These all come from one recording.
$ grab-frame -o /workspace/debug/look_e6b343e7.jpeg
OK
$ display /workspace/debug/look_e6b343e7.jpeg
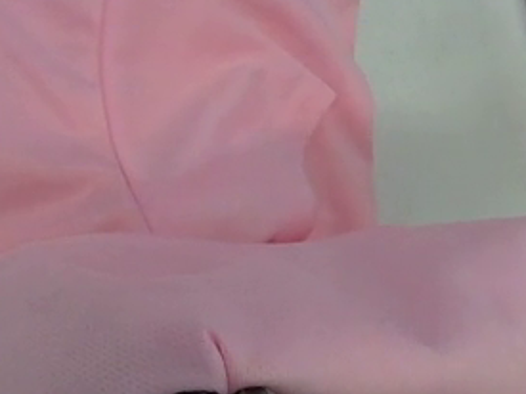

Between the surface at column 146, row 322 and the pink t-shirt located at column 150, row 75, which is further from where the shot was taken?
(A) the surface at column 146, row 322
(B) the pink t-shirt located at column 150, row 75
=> (B)
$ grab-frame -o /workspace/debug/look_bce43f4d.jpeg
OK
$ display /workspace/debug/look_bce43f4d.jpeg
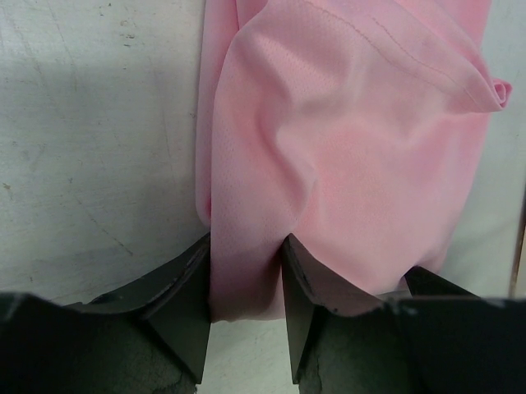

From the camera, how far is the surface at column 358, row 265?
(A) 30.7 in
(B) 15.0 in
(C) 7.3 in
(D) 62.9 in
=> (C)
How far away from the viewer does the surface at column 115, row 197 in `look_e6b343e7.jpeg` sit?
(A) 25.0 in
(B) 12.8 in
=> (B)
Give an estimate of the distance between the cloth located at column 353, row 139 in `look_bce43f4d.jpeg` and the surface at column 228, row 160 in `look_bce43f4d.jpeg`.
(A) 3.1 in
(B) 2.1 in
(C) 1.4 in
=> (A)
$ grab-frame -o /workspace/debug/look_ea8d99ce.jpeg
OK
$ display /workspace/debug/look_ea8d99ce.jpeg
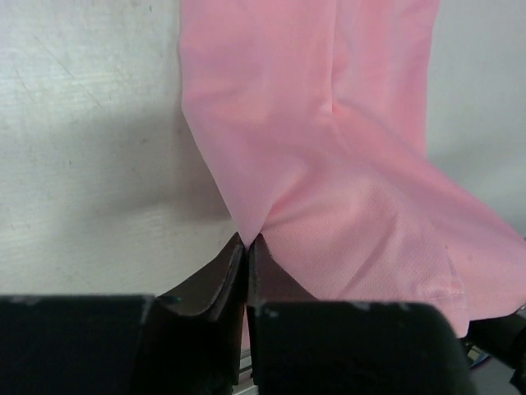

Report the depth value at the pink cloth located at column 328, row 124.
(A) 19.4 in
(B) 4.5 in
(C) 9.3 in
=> (C)
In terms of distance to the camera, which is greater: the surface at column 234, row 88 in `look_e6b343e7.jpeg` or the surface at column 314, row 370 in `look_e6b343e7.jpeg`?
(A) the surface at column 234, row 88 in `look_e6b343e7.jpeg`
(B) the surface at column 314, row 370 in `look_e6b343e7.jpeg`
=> (A)
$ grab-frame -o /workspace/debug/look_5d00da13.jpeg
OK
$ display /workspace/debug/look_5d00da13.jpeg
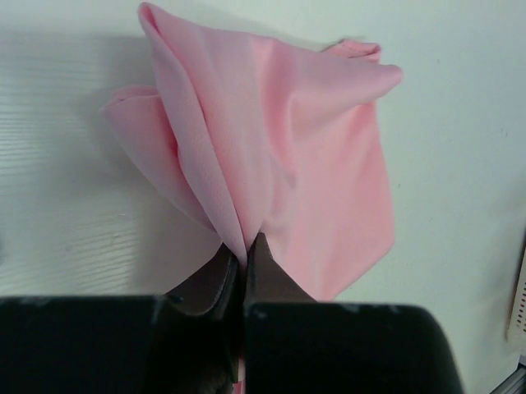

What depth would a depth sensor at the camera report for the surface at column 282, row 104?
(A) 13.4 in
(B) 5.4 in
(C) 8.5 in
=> (C)
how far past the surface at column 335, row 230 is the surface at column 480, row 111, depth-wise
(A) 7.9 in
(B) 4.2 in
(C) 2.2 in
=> (B)
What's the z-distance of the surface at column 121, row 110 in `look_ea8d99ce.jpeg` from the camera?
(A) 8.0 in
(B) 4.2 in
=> (A)
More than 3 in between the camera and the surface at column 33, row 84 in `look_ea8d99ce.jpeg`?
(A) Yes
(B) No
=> (A)
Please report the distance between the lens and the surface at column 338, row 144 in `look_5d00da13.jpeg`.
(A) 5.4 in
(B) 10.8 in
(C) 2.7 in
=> (B)
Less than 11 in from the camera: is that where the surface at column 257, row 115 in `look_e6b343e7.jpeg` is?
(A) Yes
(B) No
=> (B)
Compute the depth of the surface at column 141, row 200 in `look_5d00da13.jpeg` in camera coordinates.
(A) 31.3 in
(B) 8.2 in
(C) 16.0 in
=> (B)
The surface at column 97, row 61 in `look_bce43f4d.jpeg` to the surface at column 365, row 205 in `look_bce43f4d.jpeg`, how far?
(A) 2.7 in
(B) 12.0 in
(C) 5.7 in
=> (C)
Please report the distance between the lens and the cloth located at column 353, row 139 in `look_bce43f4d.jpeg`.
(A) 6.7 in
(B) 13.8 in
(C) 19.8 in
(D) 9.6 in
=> (A)
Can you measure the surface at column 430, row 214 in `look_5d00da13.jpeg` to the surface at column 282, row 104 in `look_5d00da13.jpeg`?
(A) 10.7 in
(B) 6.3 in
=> (A)
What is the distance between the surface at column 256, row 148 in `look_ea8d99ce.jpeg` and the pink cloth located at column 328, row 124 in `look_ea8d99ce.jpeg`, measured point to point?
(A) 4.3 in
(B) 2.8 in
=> (B)
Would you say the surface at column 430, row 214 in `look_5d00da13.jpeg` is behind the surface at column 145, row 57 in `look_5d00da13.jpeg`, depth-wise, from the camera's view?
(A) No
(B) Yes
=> (B)
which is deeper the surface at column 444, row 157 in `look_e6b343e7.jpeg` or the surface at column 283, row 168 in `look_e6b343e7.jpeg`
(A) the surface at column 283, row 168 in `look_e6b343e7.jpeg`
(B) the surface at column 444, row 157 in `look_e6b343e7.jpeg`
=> (B)
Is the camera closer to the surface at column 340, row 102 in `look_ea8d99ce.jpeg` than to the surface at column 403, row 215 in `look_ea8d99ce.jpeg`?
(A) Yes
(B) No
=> (B)
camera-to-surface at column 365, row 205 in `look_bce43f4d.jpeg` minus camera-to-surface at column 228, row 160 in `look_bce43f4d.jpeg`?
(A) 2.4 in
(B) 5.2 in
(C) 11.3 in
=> (A)
